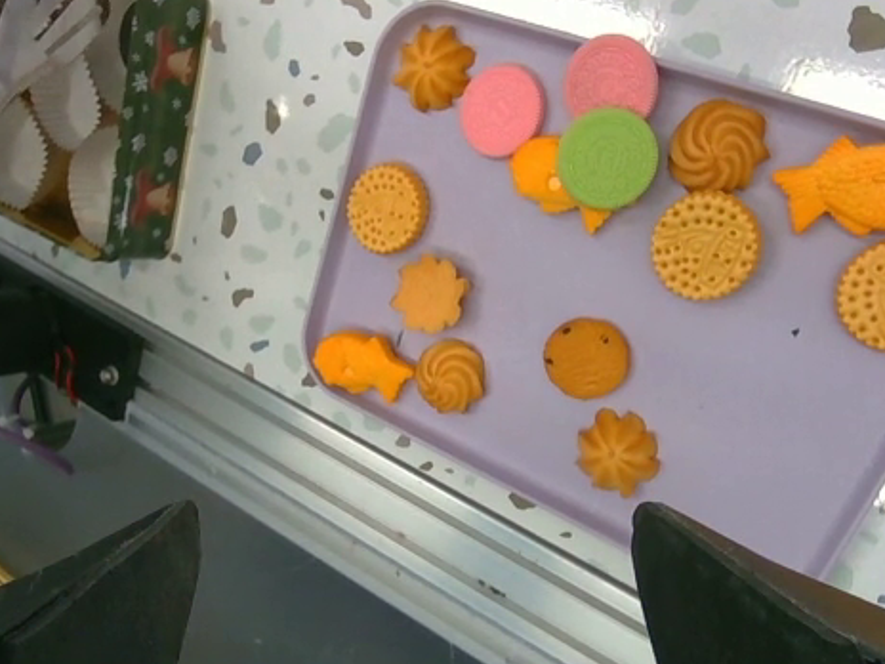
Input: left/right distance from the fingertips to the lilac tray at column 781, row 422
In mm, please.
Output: Right by 167 mm.
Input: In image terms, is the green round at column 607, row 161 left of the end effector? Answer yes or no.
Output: No.
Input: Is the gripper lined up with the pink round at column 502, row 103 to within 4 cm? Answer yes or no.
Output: No.
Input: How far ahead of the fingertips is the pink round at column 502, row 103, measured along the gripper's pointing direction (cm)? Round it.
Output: 28 cm.
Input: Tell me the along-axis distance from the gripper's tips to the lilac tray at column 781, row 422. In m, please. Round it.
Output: 0.14 m.
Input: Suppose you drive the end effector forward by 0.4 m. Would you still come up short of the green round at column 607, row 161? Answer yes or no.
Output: No.
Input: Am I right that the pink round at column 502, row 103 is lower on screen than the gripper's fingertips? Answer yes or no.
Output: No.
